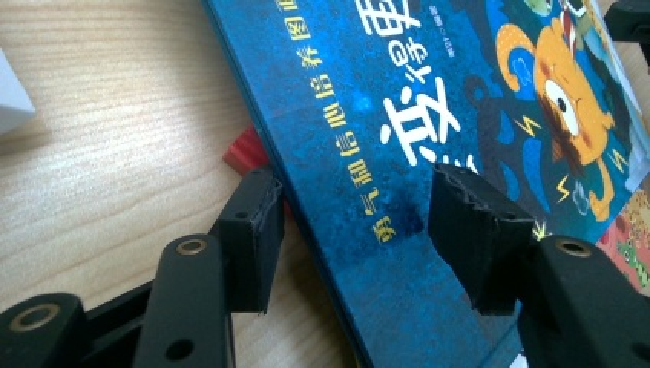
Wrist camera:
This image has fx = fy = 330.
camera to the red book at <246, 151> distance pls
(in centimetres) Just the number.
9.9
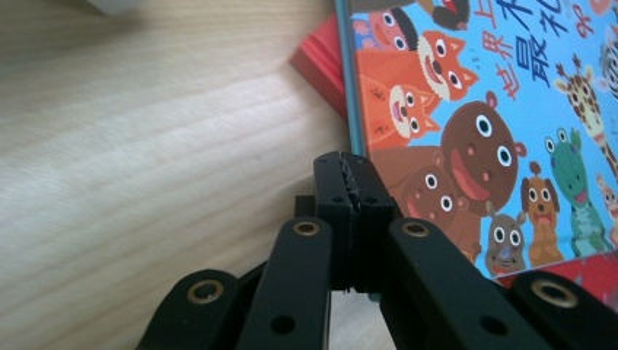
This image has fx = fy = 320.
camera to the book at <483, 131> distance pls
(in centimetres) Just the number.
13.4
